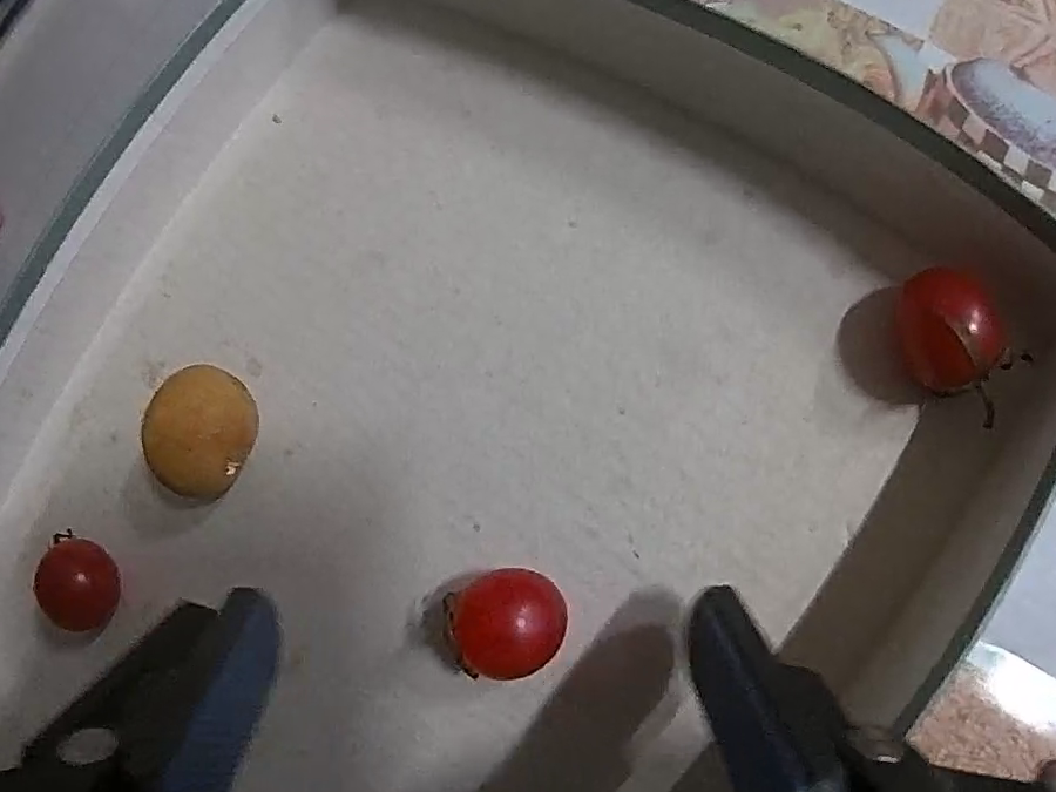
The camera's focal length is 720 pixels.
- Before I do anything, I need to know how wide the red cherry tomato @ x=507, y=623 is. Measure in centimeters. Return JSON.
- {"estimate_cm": 2.1}
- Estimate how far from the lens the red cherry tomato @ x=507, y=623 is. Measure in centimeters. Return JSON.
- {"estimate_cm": 12.3}
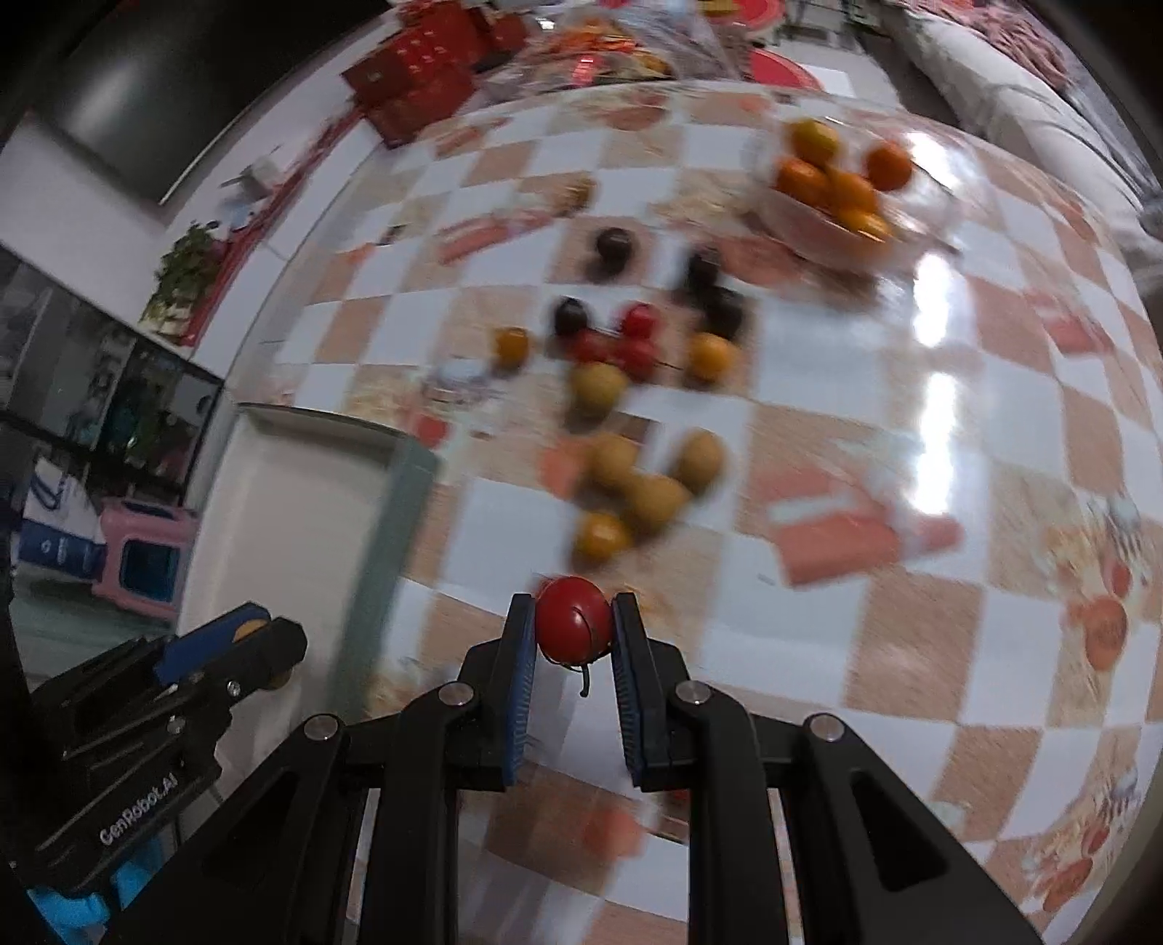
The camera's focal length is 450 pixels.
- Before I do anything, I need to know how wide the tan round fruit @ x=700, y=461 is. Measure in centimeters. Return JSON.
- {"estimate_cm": 2.0}
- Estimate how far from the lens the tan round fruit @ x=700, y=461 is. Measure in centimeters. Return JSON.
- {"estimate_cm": 17.7}
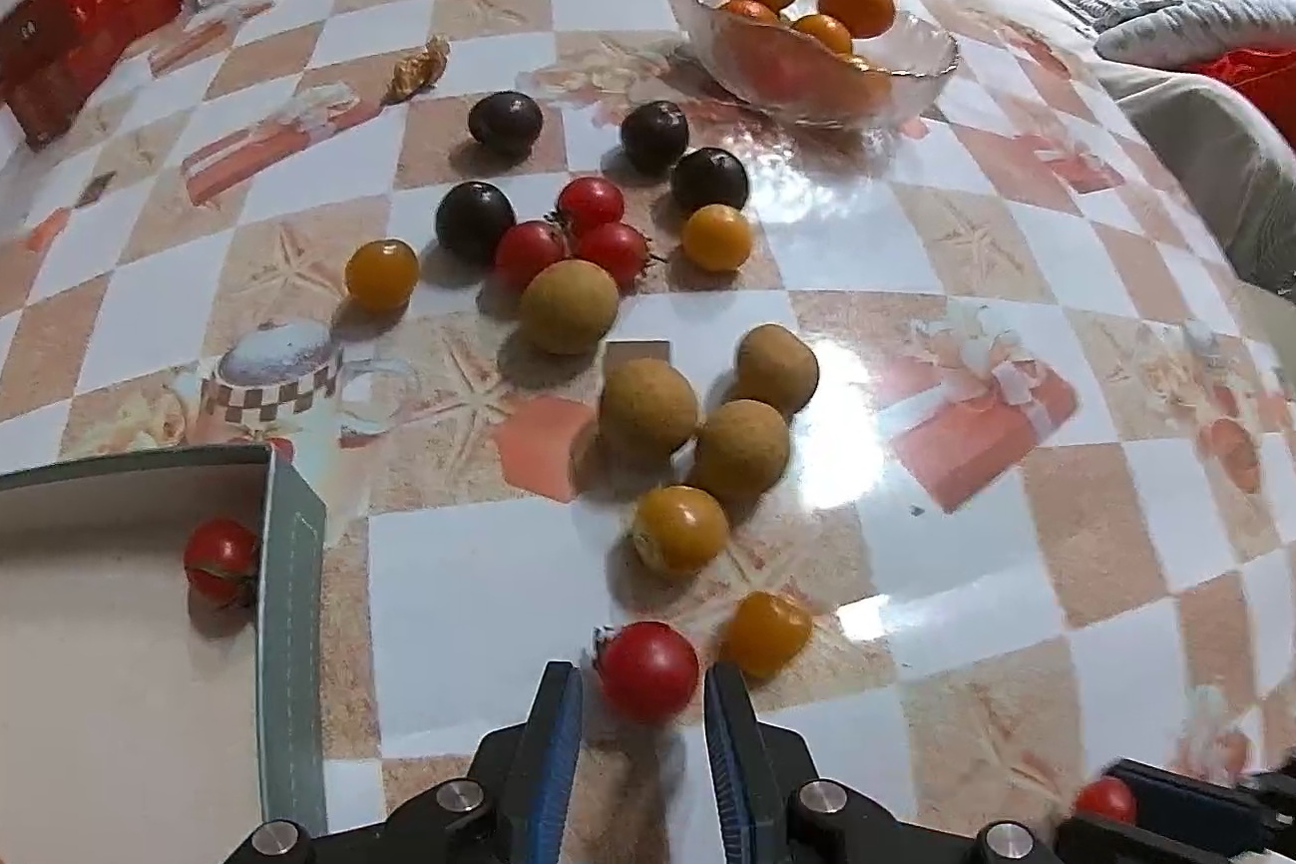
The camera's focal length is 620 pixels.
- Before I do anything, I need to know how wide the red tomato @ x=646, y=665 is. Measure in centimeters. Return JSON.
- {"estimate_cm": 2.1}
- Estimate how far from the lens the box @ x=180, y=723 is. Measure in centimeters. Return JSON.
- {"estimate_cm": 12.4}
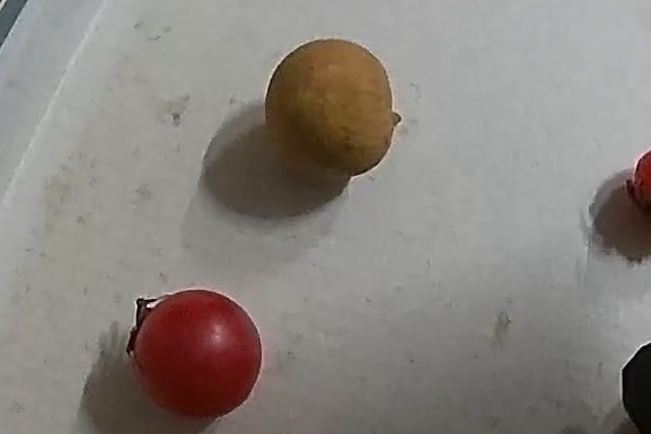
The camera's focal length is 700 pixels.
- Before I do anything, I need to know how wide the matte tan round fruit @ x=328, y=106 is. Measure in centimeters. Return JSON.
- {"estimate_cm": 2.5}
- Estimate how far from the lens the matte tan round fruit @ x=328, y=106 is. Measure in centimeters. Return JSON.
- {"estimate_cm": 12.4}
